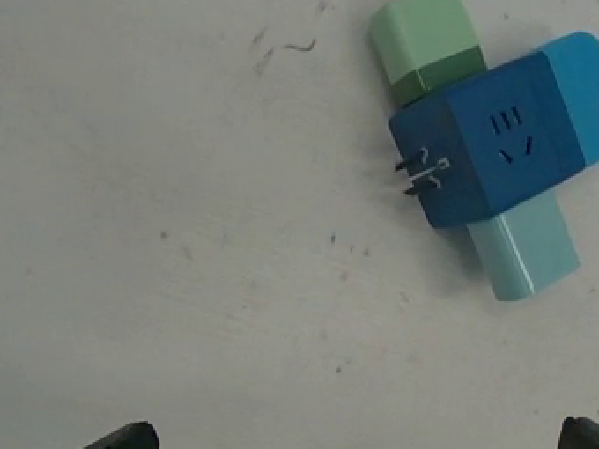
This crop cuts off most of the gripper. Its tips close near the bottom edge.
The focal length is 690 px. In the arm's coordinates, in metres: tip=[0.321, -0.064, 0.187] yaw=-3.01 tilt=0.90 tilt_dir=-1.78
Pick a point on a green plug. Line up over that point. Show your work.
Green plug: pixel (423, 39)
Where the gripper would land: (219, 365)
Offset right in the picture ~ 0.083 m
Offset up in the picture ~ 0.147 m
Picture right, in the arm's axes = (cos(yaw), sin(yaw)) = (cos(-3.01), sin(-3.01)) = (-0.991, -0.131)
Picture up, in the arm's axes = (-sin(yaw), cos(yaw)) = (0.131, -0.991)
Move = offset right * picture right + offset up * picture up = 0.083 * (-0.991, -0.131) + 0.147 * (0.131, -0.991) = (-0.063, -0.157) m
Target = tip + move = (0.321, -0.064) + (-0.063, -0.157) = (0.258, -0.221) m
Distance to move = sqrt((-0.063)**2 + (-0.157)**2) = 0.169 m
Lined up already (within 0.02 m)? 0.169 >= 0.02, so no
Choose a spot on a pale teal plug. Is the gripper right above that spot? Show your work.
Pale teal plug: pixel (522, 254)
Where the gripper would land: (219, 365)
Offset right in the picture ~ 0.128 m
Offset up in the picture ~ 0.052 m
Picture right, in the arm's axes = (cos(yaw), sin(yaw)) = (cos(-3.01), sin(-3.01)) = (-0.991, -0.131)
Picture up, in the arm's axes = (-sin(yaw), cos(yaw)) = (0.131, -0.991)
Move = offset right * picture right + offset up * picture up = 0.128 * (-0.991, -0.131) + 0.052 * (0.131, -0.991) = (-0.120, -0.068) m
Target = tip + move = (0.321, -0.064) + (-0.120, -0.068) = (0.201, -0.132) m
Distance to move = sqrt((-0.120)**2 + (-0.068)**2) = 0.138 m
Lined up (within 0.02 m)? 0.138 >= 0.02, so no
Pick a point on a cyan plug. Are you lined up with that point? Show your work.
Cyan plug: pixel (592, 78)
Where the gripper would land: (219, 365)
Offset right in the picture ~ 0.178 m
Offset up in the picture ~ 0.144 m
Picture right, in the arm's axes = (cos(yaw), sin(yaw)) = (cos(-3.01), sin(-3.01)) = (-0.991, -0.131)
Picture up, in the arm's axes = (-sin(yaw), cos(yaw)) = (0.131, -0.991)
Move = offset right * picture right + offset up * picture up = 0.178 * (-0.991, -0.131) + 0.144 * (0.131, -0.991) = (-0.158, -0.166) m
Target = tip + move = (0.321, -0.064) + (-0.158, -0.166) = (0.163, -0.230) m
Distance to move = sqrt((-0.158)**2 + (-0.166)**2) = 0.229 m
Lined up (within 0.02 m)? 0.229 >= 0.02, so no
